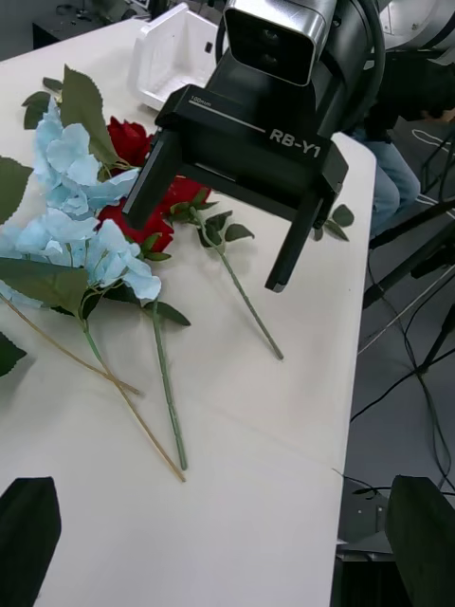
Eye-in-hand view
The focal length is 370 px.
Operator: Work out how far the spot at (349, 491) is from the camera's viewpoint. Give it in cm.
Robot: Looks like 125.4cm.
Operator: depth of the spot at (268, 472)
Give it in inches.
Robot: Roughly 15.1in.
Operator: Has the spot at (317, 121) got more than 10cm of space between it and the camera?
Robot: Yes
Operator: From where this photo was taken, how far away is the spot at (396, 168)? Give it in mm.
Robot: Roughly 1537mm from the viewpoint.
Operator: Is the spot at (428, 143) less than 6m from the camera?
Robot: Yes
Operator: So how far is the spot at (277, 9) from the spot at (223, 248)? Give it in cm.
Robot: It's about 38.6cm.
